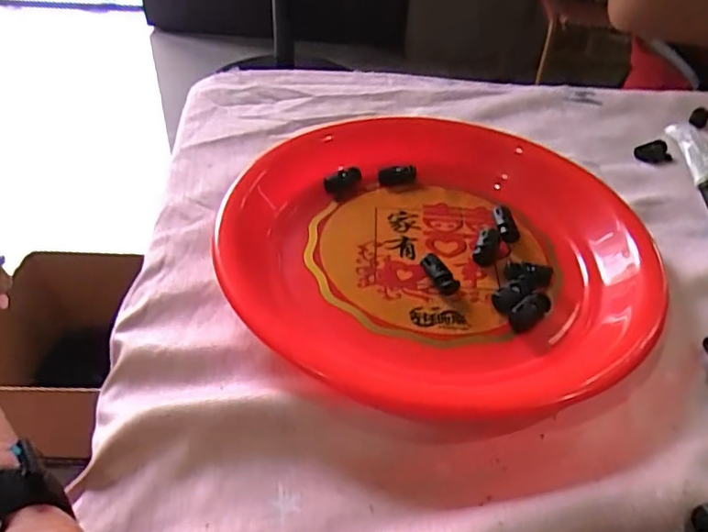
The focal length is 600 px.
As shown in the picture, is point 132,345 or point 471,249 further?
point 471,249

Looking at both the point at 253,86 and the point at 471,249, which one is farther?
the point at 253,86

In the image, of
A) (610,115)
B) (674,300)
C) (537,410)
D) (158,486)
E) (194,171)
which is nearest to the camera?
(158,486)

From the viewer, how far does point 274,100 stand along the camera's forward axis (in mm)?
513

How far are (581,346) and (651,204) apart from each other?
0.548 feet

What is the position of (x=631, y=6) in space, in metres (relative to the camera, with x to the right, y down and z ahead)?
(0.296, -0.276, 0.635)

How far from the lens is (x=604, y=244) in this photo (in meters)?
0.334

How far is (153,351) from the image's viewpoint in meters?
0.310

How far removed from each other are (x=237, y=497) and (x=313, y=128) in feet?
0.920

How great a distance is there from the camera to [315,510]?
25.9 centimetres

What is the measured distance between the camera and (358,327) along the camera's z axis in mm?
333

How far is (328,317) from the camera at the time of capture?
0.334 metres

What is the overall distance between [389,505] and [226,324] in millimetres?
133

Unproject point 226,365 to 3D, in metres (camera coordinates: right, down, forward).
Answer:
(-0.066, 0.052, 0.309)

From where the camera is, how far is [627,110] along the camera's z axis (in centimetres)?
52.2

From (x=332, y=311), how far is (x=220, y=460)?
4.13 inches

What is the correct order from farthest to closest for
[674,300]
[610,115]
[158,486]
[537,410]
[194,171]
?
[610,115] → [194,171] → [674,300] → [537,410] → [158,486]

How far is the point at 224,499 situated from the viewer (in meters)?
0.260

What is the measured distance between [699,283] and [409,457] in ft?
0.717

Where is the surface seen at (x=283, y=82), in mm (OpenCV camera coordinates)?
(-62, -163, 528)

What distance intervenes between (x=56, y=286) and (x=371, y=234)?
631mm

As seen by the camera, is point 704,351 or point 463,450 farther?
point 704,351

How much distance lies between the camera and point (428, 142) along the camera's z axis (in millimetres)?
444
